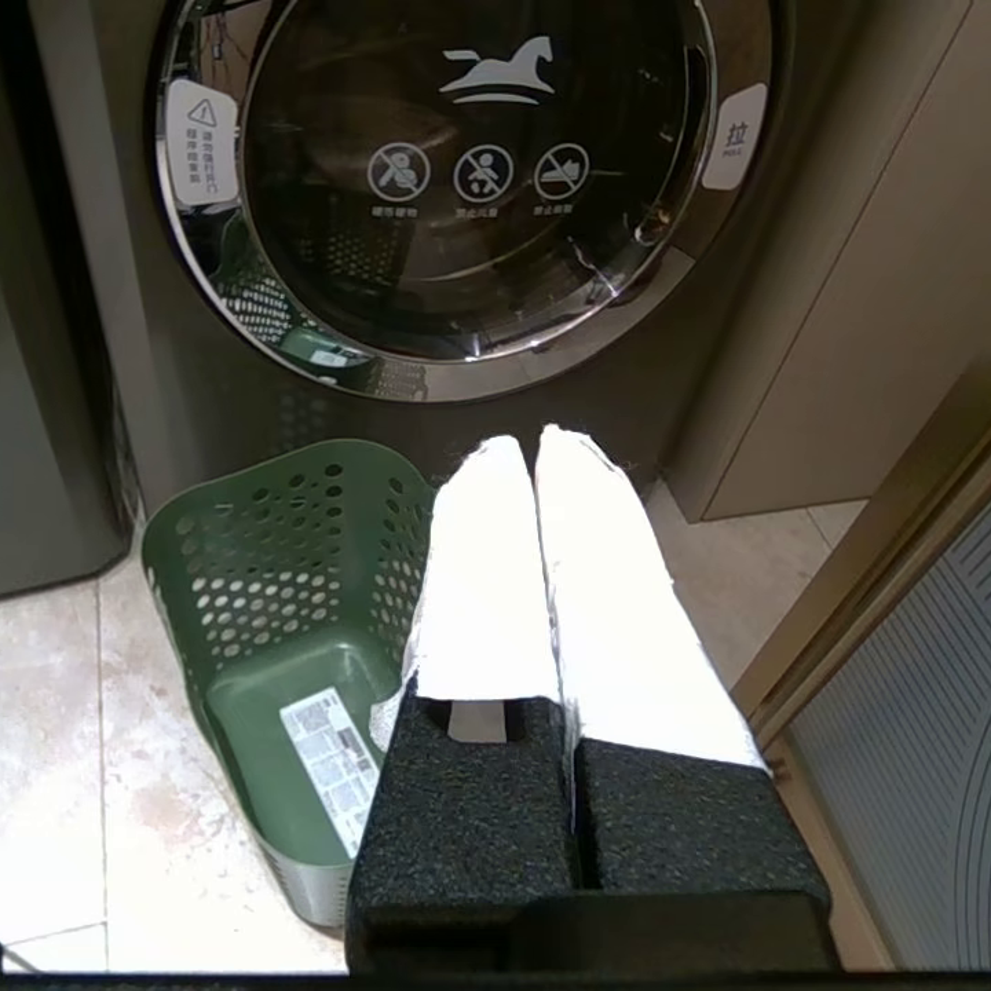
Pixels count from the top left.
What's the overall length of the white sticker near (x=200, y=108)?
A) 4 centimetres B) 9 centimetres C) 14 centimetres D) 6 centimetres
B
